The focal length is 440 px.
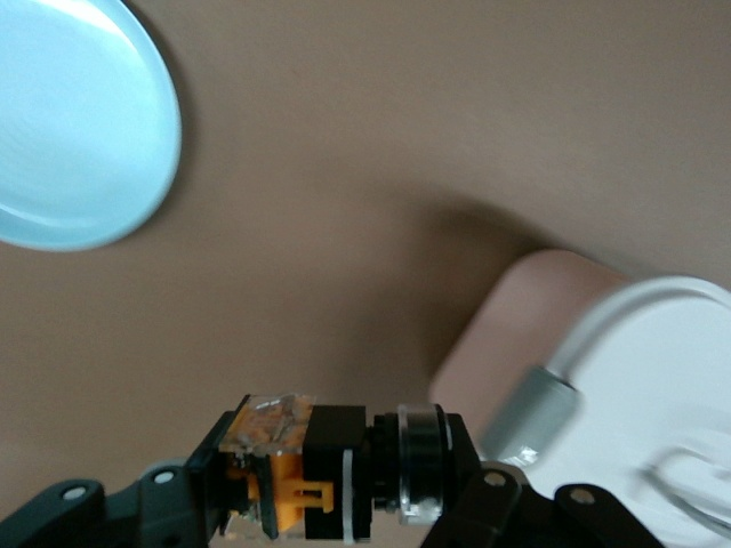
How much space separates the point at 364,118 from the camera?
1.059 ft

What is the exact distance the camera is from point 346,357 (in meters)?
0.40

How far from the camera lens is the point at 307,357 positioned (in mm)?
392

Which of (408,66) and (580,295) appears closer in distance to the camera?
(580,295)

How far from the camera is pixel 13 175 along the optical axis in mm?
303

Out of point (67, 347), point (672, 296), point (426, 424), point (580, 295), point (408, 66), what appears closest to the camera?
point (426, 424)

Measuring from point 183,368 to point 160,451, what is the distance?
9.5cm

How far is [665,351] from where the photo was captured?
248 mm

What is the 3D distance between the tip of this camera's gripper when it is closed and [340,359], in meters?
0.23

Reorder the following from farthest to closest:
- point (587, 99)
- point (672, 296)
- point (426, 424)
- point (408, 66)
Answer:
point (587, 99)
point (408, 66)
point (672, 296)
point (426, 424)

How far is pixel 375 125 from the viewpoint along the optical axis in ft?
1.07

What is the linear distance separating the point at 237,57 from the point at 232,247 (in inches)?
5.33

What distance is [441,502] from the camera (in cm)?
12.3

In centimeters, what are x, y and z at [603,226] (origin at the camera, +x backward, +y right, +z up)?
(-37.9, 20.2, 4.5)

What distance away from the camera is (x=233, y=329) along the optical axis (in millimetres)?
373

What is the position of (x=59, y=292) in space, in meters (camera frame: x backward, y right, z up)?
(-0.343, -0.242, -0.011)

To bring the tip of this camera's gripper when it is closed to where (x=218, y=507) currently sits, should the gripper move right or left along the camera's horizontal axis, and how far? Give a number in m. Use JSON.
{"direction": "left", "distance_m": 0.033}

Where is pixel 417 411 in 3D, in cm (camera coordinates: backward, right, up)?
(-13.8, 1.5, -4.1)

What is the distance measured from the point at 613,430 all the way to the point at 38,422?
453 mm

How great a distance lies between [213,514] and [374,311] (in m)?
0.27

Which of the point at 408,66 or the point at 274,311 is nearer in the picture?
the point at 408,66

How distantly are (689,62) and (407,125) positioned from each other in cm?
22.1

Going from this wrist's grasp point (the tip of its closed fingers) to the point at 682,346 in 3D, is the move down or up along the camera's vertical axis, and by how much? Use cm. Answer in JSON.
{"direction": "up", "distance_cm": 2.4}

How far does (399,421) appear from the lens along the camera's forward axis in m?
0.13

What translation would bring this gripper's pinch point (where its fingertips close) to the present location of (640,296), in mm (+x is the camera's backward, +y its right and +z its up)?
(-75, 158, 53)

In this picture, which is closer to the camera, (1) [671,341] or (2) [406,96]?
(1) [671,341]

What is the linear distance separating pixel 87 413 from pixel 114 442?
1.47 inches
